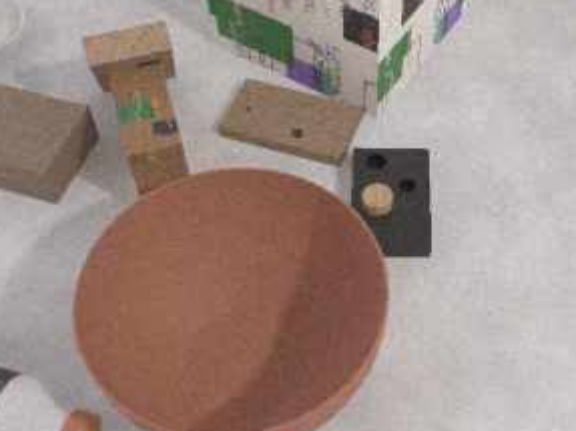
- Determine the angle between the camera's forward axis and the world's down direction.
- 36°
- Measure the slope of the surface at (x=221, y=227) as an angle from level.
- 63°
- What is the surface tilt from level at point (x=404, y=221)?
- 0°
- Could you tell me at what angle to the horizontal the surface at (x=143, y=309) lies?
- 52°
